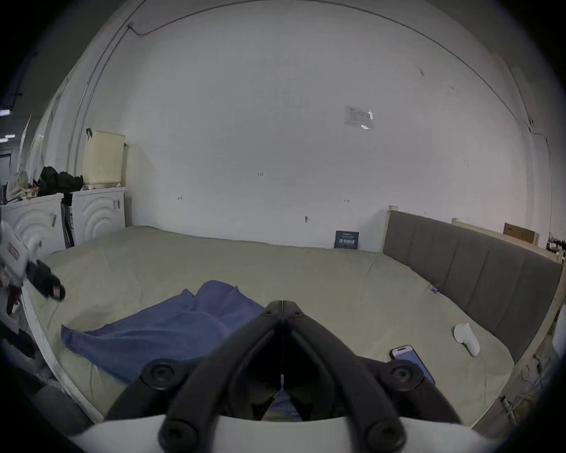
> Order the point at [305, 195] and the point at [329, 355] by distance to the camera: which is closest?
The point at [329, 355]
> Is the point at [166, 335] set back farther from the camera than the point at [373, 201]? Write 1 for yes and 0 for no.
0
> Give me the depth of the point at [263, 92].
About 102.8 cm
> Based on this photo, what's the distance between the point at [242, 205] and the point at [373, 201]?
About 94.0 cm
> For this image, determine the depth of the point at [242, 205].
About 119.0 cm
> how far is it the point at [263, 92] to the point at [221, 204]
About 89.1 cm
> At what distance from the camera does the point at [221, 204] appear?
About 119.4 cm
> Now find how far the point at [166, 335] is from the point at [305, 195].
About 107.1 cm
